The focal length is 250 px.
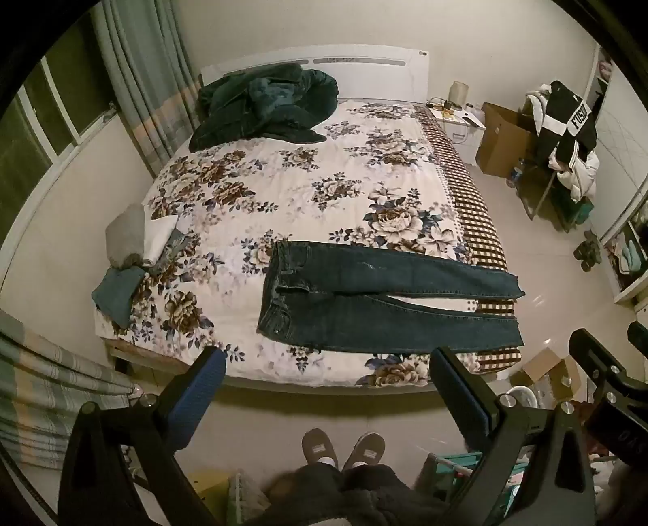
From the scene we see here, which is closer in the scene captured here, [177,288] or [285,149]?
[177,288]

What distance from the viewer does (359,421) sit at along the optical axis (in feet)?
2.959

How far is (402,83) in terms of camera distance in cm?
139.1

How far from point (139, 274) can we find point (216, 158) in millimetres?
740

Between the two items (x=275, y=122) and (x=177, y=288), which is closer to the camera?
(x=177, y=288)

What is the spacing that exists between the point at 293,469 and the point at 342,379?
605 mm

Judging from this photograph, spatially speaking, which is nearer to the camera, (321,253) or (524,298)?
(321,253)

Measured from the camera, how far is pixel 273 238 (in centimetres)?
83.7

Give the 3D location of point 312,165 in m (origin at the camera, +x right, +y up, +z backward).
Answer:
(-0.064, 0.485, -1.039)

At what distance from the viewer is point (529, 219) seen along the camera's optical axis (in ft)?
4.747

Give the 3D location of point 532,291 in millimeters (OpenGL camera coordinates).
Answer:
(1317, -113, -1174)

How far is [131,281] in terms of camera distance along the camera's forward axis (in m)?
0.722

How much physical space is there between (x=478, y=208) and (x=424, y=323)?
1.866 ft

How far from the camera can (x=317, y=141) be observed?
1.159 m

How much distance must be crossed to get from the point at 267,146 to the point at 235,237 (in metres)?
0.617

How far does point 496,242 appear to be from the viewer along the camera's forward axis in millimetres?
775

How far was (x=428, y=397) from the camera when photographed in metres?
0.928
